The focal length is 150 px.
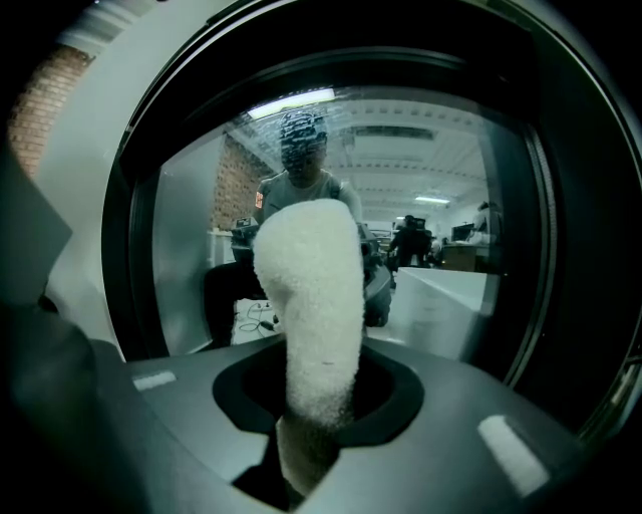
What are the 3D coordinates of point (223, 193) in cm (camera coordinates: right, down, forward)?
(-153.2, -98.8, 201.0)

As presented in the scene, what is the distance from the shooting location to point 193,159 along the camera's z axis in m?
0.468

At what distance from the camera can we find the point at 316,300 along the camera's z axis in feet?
0.217

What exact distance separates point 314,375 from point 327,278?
0.048 meters

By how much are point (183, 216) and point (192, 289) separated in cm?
33.8

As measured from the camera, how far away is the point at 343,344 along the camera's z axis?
6.5 cm

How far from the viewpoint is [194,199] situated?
0.537 metres

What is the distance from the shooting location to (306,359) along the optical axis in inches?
2.51

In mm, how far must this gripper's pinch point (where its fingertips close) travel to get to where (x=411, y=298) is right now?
600

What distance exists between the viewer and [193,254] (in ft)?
1.900

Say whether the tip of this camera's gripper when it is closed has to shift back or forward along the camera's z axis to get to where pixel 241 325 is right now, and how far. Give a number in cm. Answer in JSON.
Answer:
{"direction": "forward", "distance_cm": 98.4}

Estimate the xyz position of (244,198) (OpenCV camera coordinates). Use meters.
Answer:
(-1.408, -1.063, 2.473)

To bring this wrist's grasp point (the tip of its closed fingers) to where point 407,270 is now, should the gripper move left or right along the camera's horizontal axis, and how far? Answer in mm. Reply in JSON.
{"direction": "right", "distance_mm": 485}

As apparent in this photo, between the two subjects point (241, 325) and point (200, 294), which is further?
point (241, 325)

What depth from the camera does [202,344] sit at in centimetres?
62.1

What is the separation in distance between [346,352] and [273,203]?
74.0cm

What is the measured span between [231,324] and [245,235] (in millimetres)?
445

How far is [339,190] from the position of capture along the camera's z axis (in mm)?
711

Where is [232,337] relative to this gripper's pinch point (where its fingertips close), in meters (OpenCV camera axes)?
(-0.444, 0.353, 0.538)

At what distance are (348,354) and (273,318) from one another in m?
1.340

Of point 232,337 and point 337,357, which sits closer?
point 337,357

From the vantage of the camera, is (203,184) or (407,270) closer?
(203,184)

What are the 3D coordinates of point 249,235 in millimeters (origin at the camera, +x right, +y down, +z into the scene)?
(-274, -81, 536)

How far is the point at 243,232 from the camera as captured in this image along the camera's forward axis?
531 mm

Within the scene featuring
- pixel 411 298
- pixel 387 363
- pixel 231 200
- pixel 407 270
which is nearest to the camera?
pixel 387 363

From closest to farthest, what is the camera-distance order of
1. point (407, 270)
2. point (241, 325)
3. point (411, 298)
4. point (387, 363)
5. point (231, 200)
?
1. point (387, 363)
2. point (411, 298)
3. point (407, 270)
4. point (241, 325)
5. point (231, 200)
